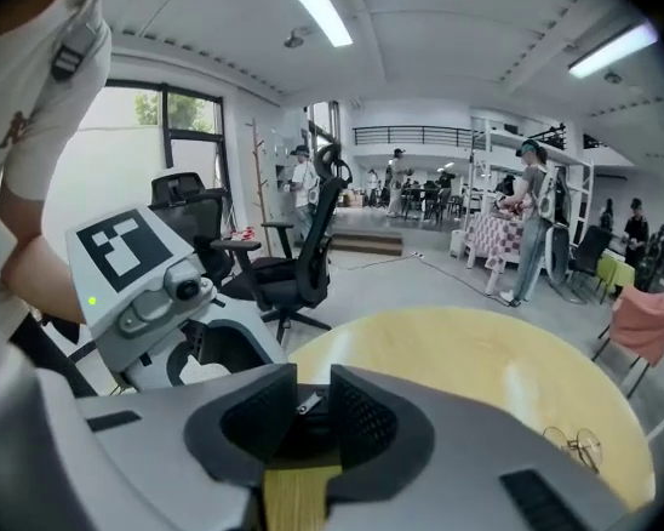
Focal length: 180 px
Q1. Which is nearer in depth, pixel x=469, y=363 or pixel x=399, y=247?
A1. pixel x=469, y=363

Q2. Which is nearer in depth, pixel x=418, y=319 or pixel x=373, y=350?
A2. pixel x=373, y=350

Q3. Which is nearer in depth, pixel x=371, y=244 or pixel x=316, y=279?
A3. pixel x=316, y=279

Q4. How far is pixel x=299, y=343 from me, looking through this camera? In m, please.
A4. about 1.145 metres

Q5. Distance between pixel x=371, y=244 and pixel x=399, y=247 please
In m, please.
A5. about 0.432 metres

